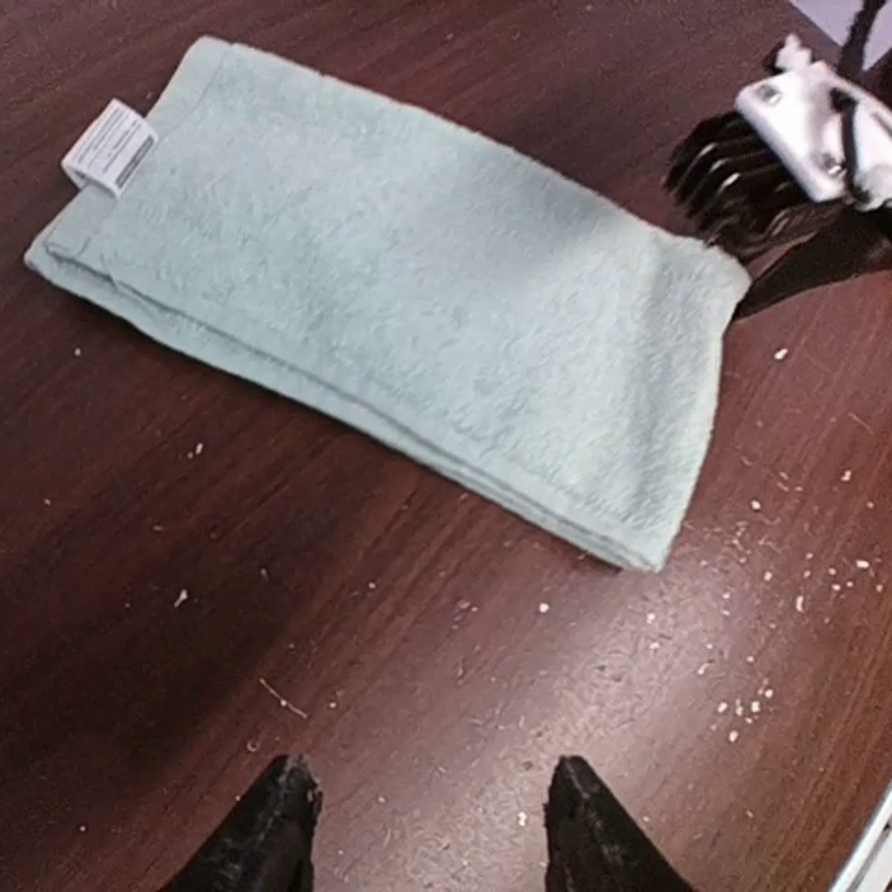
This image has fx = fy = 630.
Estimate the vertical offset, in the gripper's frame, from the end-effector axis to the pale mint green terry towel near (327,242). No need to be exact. Up by 7 cm
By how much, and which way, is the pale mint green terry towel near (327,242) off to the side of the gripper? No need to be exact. Left by 4 cm
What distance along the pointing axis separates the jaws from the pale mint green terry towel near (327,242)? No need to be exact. About 16 cm
